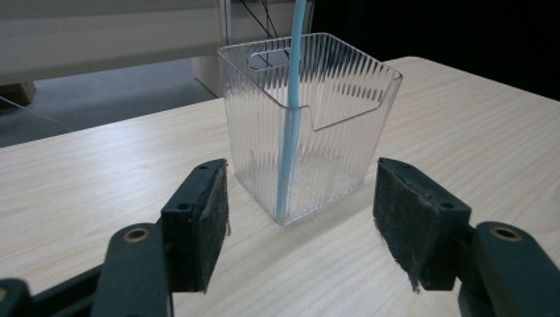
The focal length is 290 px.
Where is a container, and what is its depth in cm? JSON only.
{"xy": [308, 124], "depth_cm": 16.8}
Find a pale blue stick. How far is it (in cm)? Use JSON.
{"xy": [291, 112], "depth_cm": 15.6}
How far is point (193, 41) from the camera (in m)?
1.380
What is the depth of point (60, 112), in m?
1.567
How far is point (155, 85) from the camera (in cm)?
191.0
